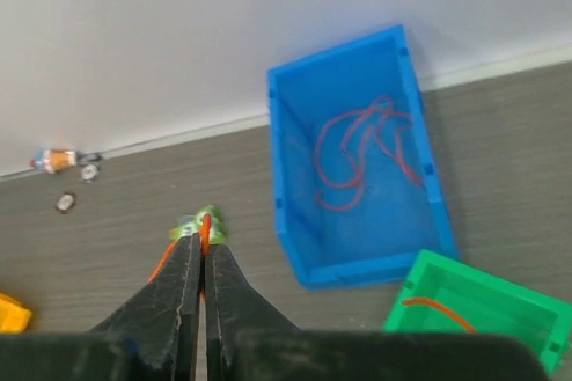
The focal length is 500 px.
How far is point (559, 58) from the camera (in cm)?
53.4
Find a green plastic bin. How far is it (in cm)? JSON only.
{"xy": [463, 286], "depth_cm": 44.4}
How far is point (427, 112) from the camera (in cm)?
58.2
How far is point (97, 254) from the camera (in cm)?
74.2
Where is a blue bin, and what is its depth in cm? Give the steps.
Position in the image: (351, 247)
Edge pixels: (322, 51), (377, 283)
Apparent size = √((377 − 322)² + (283 − 51)²) = 238 px
Physical size ≈ 25.2 cm
Distance = focal length × physical size / apparent size = 500 × 25.2 / 238 = 52.9 cm
